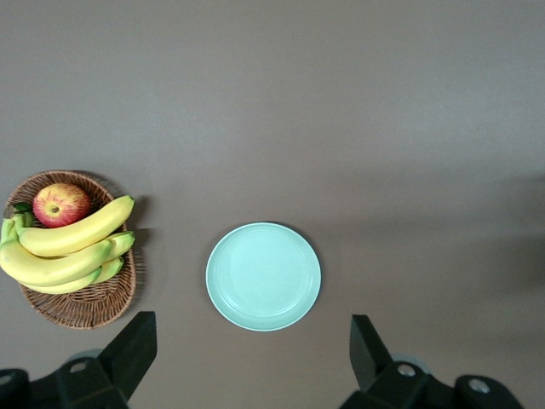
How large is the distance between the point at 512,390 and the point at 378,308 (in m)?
0.32

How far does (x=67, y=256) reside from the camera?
49.4 cm

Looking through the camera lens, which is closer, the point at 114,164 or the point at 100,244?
the point at 100,244

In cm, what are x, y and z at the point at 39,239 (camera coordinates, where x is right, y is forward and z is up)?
(-35.4, 49.2, -4.8)

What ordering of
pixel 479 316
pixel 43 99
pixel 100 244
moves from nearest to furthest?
pixel 100 244 < pixel 43 99 < pixel 479 316

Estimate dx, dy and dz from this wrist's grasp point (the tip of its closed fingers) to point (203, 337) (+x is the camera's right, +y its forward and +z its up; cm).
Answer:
(-12.5, 45.3, -18.1)

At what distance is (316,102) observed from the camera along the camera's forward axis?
1.784 ft

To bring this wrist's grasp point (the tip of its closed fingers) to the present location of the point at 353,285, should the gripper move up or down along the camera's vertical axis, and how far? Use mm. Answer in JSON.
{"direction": "down", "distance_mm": 77}

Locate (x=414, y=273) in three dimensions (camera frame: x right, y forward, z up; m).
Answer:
(0.252, 0.595, -0.117)

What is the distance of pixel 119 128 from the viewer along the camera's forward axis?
54.9 cm

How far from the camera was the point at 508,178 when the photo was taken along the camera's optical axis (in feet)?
1.86

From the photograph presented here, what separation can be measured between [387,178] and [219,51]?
13.72 inches

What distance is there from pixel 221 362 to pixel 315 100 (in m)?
0.51

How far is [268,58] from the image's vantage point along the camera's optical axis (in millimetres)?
531

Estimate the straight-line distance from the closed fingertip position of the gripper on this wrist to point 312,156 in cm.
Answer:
42.9

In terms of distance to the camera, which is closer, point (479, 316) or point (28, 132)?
point (28, 132)

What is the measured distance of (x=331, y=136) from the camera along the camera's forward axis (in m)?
0.55

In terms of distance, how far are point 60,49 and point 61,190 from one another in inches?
9.01

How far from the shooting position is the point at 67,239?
490 millimetres

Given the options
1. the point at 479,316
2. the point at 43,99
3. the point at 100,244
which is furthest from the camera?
the point at 479,316

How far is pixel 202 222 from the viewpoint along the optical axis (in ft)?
1.90

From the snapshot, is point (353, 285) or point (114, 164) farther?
point (353, 285)

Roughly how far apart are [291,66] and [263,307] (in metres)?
0.42

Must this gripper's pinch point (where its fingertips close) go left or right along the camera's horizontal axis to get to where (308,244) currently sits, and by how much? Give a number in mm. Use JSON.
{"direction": "right", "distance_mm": 67}

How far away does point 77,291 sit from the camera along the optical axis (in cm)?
59.3

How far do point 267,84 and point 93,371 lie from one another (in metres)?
0.51

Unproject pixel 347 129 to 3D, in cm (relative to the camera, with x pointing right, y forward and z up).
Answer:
(12.0, 55.2, 13.1)
